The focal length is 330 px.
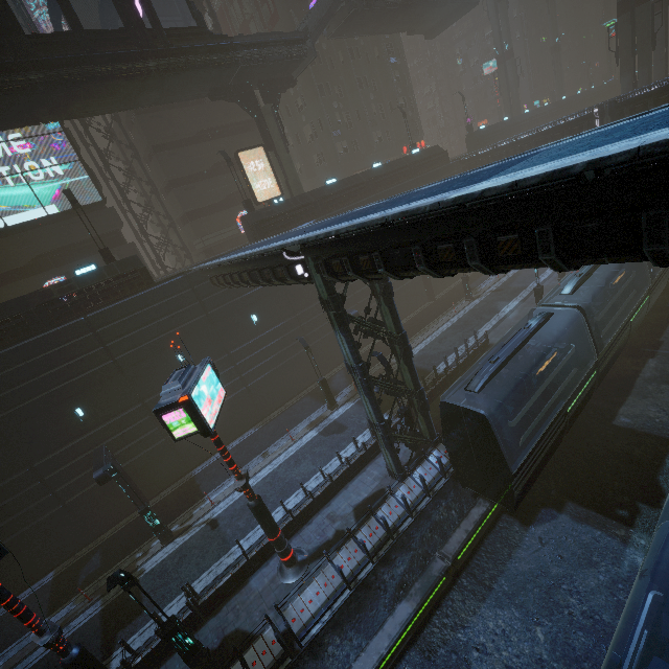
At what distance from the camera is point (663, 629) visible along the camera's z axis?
20.4 ft

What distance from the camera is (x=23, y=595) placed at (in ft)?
59.2

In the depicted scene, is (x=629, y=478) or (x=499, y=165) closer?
(x=499, y=165)

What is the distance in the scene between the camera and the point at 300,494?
1741cm

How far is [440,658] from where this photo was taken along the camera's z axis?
1062cm

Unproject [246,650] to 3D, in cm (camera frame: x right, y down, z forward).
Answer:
(-293, 1050, 1111)

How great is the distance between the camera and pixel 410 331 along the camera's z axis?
99.3ft

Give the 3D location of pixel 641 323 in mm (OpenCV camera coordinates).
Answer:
(19863, -711, 21656)

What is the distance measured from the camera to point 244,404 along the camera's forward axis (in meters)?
24.8

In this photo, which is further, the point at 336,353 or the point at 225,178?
the point at 225,178

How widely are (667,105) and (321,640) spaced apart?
55.9 feet

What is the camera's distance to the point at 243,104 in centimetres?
2620

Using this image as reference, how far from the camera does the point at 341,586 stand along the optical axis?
1240cm

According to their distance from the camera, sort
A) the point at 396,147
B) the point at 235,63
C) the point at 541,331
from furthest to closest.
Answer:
the point at 396,147 → the point at 235,63 → the point at 541,331

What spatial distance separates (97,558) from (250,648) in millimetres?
12861

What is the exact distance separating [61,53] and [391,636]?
3024cm

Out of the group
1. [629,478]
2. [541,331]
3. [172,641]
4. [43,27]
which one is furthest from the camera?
[43,27]

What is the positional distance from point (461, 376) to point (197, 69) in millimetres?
26177

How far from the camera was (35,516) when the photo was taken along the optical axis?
18234 millimetres

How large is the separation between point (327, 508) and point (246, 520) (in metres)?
4.55

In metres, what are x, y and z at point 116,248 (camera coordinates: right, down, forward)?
(-18.28, -7.23, 28.06)

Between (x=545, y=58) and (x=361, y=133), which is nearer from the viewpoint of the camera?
(x=361, y=133)

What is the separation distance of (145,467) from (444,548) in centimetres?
1838
